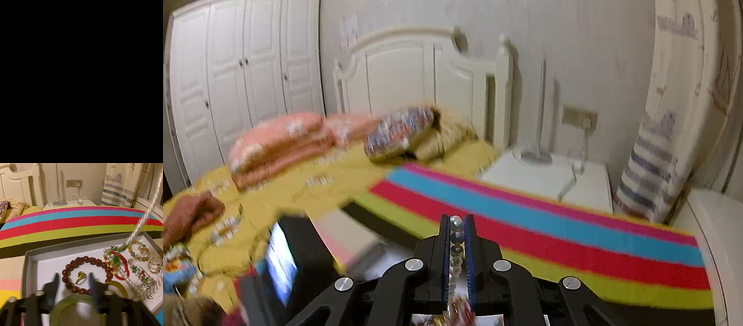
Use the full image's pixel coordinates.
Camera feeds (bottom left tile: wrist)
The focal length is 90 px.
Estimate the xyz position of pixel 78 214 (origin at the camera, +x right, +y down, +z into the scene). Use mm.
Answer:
(-11, -112, 338)

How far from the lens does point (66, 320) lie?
9.5 centimetres

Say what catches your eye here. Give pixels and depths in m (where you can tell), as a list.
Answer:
- brooch (141, 275): 0.143 m
- pale bead bracelet (139, 251)
- necklace (124, 277)
- white tray (32, 264): 0.154 m
- dark red bead bracelet (68, 272)
- red cord bracelet (123, 258)

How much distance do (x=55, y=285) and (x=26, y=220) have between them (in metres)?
0.326

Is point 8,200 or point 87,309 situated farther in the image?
point 8,200

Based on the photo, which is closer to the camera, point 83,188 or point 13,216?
point 13,216

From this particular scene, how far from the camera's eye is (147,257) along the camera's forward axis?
0.580ft

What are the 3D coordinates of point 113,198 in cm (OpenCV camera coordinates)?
(28.5, -41.0, 72.6)

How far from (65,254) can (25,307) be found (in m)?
0.132

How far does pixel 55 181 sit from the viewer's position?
31.81 inches

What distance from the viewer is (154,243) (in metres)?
0.188

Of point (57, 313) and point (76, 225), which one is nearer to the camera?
point (57, 313)

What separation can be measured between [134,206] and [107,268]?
0.680 meters

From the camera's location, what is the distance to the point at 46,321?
92 millimetres

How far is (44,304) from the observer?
0.058m

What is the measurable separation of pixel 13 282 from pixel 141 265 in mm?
264

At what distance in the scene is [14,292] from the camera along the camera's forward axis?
0.118 m

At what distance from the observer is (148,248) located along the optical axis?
19.7 cm
